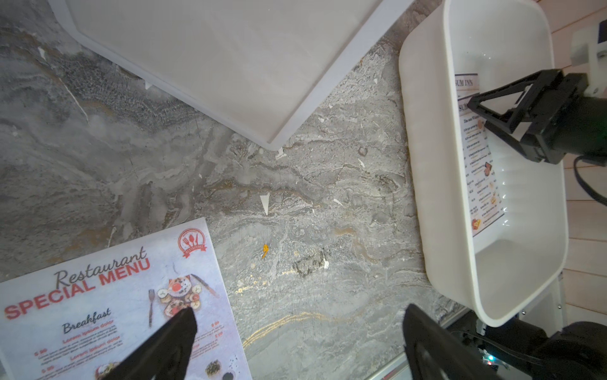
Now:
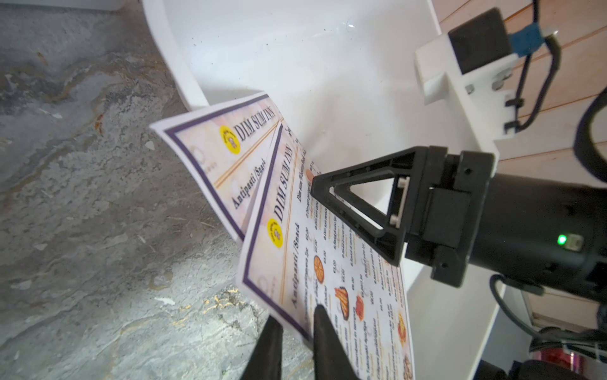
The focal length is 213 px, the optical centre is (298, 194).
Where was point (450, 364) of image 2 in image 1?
[511, 292]
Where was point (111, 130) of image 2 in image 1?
[365, 64]
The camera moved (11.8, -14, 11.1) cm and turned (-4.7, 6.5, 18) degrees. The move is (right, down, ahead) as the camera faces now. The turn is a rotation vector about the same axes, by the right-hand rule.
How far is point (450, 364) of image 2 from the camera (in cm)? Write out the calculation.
In image 1: (511, 292)
Lens distortion: small, but non-square pixels can throw off triangulation
Depth: about 19.9 cm
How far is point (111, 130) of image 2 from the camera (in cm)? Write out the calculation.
In image 1: (365, 64)
Lens distortion: small, but non-square pixels can throw off triangulation
Depth: about 13.4 cm
